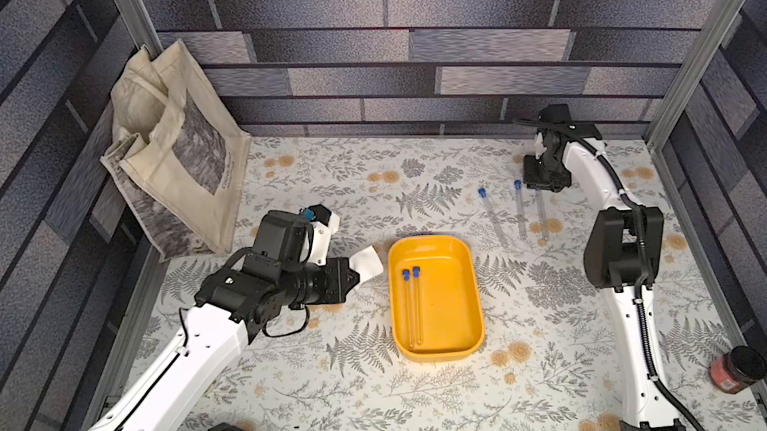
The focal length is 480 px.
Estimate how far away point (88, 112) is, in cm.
86.4
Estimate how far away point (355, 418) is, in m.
0.819
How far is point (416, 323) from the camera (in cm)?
91.4
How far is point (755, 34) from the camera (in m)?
0.923
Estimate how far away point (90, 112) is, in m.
0.869
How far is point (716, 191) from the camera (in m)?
1.040
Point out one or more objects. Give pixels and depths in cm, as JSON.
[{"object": "beige canvas tote bag", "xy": [177, 155], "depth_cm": 91.9}]
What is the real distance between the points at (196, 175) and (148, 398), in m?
0.601
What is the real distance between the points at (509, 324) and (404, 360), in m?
0.214
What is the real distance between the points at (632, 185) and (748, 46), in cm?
36.4
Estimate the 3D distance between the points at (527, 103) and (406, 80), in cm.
31.7
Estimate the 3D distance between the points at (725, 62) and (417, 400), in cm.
92.5
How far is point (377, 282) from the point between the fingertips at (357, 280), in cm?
19.0
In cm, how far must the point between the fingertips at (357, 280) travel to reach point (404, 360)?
19.8
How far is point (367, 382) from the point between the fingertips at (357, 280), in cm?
20.4
